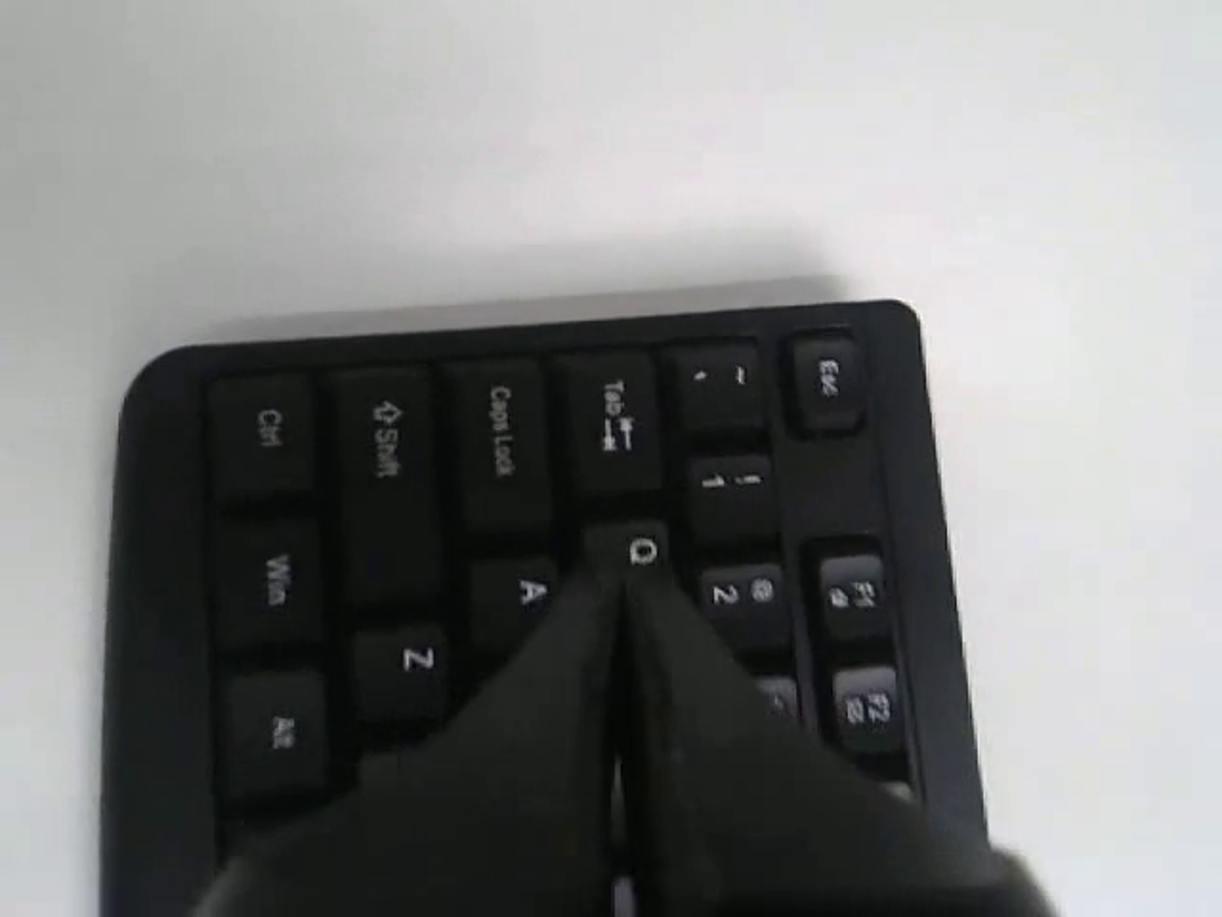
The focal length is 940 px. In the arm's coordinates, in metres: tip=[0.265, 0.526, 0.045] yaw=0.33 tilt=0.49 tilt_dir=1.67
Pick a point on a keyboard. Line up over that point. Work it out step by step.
Keyboard: at (354, 516)
Going straight down, the gripper lands at: (577, 638)
Gap right in the image ≈ -0.038 m
Gap up in the image ≈ 0.021 m
Image right, in the arm's axes = (cos(yaw), sin(yaw)) = (cos(0.33), sin(0.33)) = (0.946, 0.324)
Image up, in the arm's axes = (-sin(yaw), cos(yaw)) = (-0.324, 0.946)
Move = gap right · image right + gap up · image up = -0.038 · (0.946, 0.324) + 0.021 · (-0.324, 0.946) = (-0.043, 0.008) m
New position = tip + move = (0.265, 0.526) + (-0.043, 0.008) = (0.222, 0.534) m
Distance to move = √((-0.043)² + 0.008²) = 0.044 m
Lined up to begin with (within 0.02 m)? 0.044 ≥ 0.02, so no
